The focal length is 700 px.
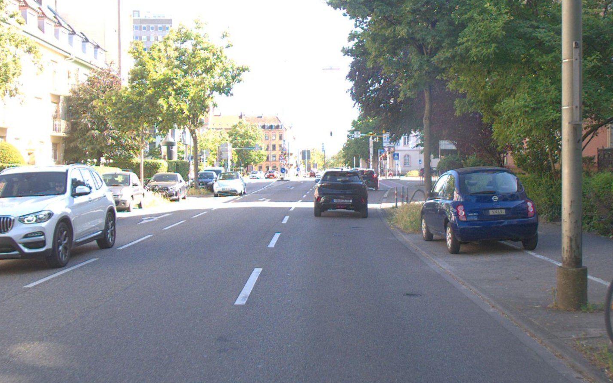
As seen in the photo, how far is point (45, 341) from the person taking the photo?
6254mm

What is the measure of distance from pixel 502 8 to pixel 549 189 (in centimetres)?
526

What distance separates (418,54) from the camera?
18.0 m

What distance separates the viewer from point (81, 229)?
12.4 m

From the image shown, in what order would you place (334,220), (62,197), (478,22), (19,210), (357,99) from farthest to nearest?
(357,99) > (334,220) > (478,22) > (62,197) > (19,210)

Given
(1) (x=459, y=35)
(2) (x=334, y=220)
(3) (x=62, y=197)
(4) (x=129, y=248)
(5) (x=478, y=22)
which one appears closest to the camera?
(3) (x=62, y=197)

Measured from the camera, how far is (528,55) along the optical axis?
54.0 feet

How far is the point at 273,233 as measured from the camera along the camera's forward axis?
670 inches

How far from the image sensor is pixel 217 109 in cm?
4493

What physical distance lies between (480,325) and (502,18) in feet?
35.0

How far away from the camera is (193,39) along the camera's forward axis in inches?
1805

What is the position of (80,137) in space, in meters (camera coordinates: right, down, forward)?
(-17.38, -3.99, 54.05)

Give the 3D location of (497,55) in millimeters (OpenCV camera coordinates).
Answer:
(5048, -3426, 18154)

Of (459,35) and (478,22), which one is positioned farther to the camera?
(459,35)

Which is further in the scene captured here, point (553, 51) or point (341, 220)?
point (341, 220)

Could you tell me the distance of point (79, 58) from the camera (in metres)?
56.9

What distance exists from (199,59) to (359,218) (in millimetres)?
24545

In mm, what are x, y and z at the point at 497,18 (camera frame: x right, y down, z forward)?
(4470, -3850, 15991)

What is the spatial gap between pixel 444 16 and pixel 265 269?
1110 centimetres

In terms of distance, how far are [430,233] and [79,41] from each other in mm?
52387

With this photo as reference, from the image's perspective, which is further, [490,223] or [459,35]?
[459,35]

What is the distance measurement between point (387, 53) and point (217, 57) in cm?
2764

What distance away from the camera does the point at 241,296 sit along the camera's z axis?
851cm
